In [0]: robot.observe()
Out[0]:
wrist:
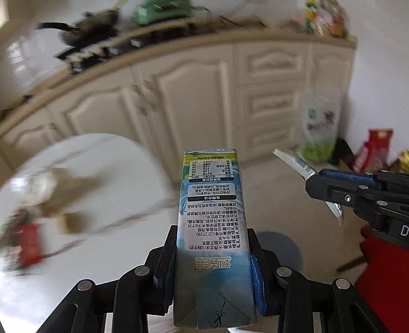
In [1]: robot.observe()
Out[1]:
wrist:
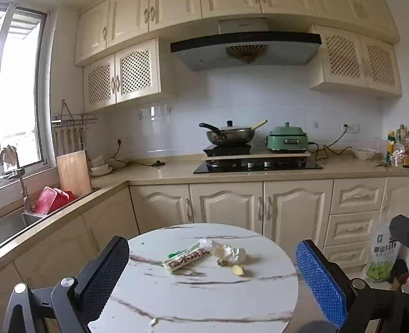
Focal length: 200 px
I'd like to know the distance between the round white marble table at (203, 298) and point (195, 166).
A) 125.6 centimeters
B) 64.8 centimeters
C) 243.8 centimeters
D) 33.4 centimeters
A) 125.6 centimeters
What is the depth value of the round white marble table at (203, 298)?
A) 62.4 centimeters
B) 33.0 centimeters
B) 33.0 centimeters
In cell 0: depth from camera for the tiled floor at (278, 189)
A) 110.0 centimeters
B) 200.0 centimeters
A) 110.0 centimeters
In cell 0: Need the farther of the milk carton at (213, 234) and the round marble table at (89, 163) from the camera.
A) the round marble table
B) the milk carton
A) the round marble table
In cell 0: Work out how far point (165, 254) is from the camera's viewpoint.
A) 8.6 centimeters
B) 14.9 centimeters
A) 8.6 centimeters
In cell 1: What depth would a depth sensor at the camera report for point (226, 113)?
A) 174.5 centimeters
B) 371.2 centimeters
A) 174.5 centimeters
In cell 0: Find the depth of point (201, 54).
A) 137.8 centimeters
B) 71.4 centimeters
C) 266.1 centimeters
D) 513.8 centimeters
B) 71.4 centimeters
